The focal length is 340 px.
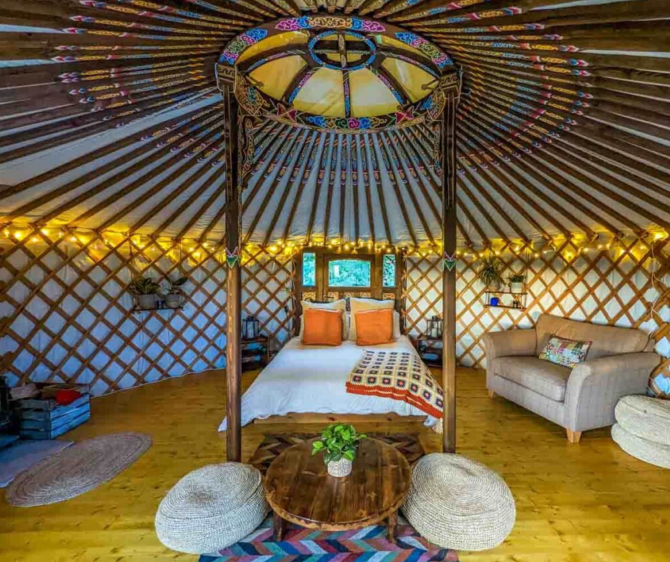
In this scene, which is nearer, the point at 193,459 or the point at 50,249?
the point at 193,459

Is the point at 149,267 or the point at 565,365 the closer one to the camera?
the point at 565,365

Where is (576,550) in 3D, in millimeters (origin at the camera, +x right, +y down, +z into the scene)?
(1220, 1362, 1727)

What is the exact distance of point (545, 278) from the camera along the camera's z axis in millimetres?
4389

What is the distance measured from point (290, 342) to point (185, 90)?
279 centimetres

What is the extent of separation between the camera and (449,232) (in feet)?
7.96

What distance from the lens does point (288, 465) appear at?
189 centimetres

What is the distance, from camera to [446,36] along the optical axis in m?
1.62

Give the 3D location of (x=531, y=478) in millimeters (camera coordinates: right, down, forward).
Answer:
(1326, 1332, 2309)

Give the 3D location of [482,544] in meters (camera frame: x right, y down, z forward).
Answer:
(0.73, 1.31, 1.69)

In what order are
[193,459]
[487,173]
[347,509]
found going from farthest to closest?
[487,173], [193,459], [347,509]

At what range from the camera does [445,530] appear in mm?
1720

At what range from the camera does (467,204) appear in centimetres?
384

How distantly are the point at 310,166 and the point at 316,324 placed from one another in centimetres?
176

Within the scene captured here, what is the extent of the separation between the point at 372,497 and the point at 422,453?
3.80ft

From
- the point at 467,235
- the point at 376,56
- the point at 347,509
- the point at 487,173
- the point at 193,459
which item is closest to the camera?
the point at 347,509

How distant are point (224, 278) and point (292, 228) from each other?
1277mm

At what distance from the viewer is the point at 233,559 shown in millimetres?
1693

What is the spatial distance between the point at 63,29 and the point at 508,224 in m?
4.15

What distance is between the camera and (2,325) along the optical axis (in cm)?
322

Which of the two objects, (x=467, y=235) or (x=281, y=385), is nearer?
(x=281, y=385)

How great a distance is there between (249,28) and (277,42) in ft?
1.59

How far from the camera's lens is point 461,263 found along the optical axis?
16.2 ft
